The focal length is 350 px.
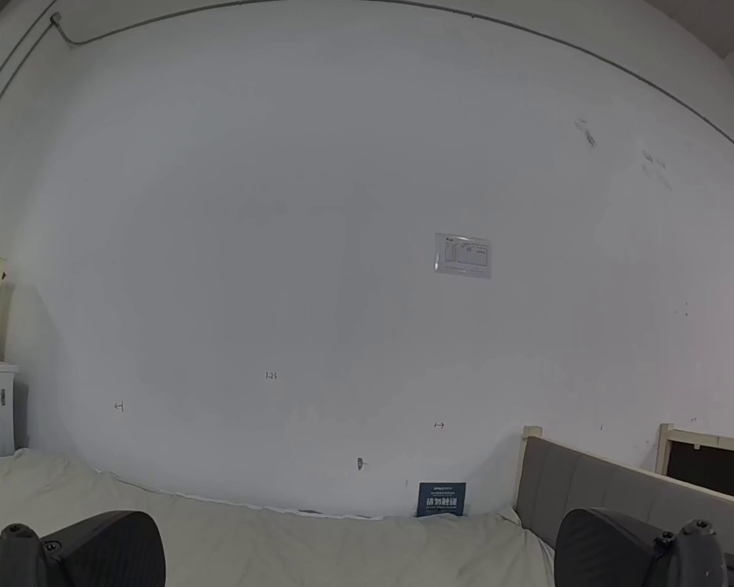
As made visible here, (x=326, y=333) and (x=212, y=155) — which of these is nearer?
(x=326, y=333)

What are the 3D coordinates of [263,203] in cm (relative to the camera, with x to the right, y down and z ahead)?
(-40.2, -36.3, 131.0)

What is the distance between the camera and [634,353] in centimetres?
125.6

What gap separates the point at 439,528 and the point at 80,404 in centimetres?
150.0

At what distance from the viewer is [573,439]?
115.9 centimetres

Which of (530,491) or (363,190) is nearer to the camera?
(530,491)

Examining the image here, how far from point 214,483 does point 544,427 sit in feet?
4.185

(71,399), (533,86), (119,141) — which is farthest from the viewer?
(533,86)

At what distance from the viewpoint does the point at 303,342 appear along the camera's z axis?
1.198 metres

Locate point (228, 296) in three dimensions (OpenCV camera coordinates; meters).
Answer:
(-0.511, 0.002, 1.221)

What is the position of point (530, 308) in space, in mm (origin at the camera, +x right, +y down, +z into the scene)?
(645, 43, 1276)

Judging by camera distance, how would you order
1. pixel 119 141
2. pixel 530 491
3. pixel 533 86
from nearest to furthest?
pixel 530 491 < pixel 119 141 < pixel 533 86

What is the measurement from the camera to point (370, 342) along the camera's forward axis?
3.974ft

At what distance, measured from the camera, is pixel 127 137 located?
137.2 cm

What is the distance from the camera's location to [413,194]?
4.439 ft

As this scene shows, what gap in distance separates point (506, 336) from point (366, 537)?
2.838ft

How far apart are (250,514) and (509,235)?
140.5 cm

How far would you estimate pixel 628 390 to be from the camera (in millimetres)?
1216

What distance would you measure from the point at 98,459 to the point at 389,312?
135.3 cm

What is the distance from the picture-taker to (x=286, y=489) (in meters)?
1.069

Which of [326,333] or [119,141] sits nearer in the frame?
[326,333]

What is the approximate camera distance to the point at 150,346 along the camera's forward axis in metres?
1.163

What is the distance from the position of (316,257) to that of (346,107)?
2.415 ft
